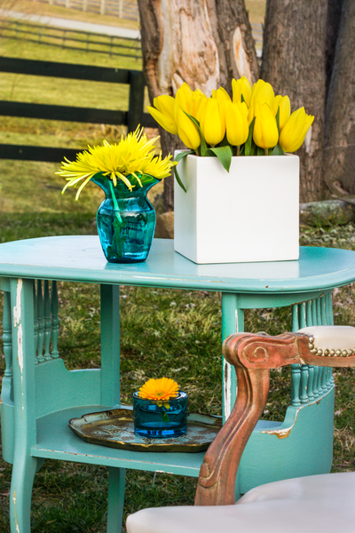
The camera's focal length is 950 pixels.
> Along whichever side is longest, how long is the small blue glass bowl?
0.1 m
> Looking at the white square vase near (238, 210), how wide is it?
0.2 m
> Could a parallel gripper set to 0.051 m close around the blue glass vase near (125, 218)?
no
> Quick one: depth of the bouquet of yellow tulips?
1.5 m
